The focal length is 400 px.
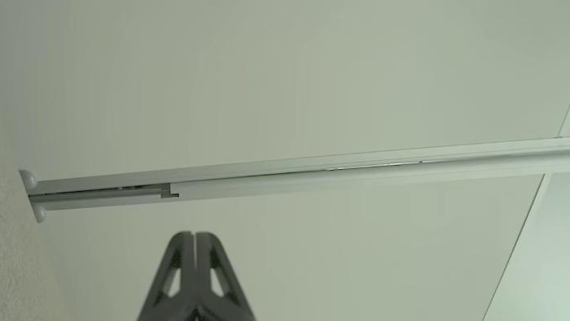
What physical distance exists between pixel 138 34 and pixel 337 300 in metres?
0.713

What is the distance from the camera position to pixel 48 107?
2.093 feet

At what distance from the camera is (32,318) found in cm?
30.3

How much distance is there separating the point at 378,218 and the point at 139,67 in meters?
0.563

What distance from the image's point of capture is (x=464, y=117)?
31.25 inches

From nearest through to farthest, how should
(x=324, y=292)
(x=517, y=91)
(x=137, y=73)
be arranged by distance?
(x=137, y=73)
(x=517, y=91)
(x=324, y=292)

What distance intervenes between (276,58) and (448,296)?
0.676 m

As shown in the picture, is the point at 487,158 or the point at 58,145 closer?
the point at 58,145

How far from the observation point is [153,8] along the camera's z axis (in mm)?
631

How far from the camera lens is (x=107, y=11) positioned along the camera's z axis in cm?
61.5

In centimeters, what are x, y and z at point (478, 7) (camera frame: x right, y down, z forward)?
(29.6, -23.5, 72.0)

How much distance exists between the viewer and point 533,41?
0.750 m

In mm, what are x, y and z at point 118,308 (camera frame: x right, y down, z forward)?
(-373, 333, 819)

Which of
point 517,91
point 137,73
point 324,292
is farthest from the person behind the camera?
point 324,292

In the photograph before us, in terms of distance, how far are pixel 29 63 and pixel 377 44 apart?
0.582m

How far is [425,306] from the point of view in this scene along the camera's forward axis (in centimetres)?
96.8

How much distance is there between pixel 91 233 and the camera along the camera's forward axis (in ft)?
2.431

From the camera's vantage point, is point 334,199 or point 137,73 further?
point 334,199

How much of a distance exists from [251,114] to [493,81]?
16.27 inches

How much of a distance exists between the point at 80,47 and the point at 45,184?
10.32 inches

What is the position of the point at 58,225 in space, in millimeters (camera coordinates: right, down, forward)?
(-449, 125, 718)

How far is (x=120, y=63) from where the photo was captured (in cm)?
64.6

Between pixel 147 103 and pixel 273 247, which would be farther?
pixel 273 247
